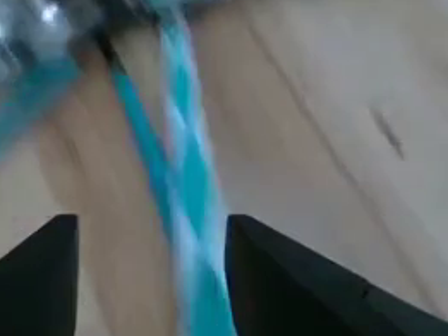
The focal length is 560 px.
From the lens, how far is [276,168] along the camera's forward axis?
0.537 feet

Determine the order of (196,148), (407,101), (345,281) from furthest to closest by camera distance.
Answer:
(407,101), (196,148), (345,281)

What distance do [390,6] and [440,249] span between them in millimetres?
76

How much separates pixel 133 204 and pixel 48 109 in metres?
0.04

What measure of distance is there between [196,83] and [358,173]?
0.168 feet

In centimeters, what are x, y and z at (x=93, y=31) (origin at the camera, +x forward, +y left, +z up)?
(16.7, 4.0, 4.2)

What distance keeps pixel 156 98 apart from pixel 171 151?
0.060 ft

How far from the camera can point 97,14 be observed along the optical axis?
168mm

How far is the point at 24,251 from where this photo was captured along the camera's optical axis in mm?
81

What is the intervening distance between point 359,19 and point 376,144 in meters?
0.04

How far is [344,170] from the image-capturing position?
16.5 centimetres

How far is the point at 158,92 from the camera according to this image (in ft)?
0.54

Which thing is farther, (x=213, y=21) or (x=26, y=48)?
(x=213, y=21)

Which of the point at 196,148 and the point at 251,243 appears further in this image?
the point at 196,148

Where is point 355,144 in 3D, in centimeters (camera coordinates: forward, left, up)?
(16.8, -3.6, 0.7)

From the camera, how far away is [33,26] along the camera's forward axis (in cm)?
16.0

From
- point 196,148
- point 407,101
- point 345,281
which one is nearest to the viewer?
point 345,281

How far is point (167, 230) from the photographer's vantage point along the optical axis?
0.502 ft

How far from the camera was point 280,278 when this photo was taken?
0.08m

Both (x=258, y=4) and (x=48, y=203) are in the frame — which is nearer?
(x=48, y=203)

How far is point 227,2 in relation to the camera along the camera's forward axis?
18.1 centimetres

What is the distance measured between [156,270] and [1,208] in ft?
0.16

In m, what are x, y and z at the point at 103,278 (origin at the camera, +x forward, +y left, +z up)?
(0.148, 0.033, -0.030)
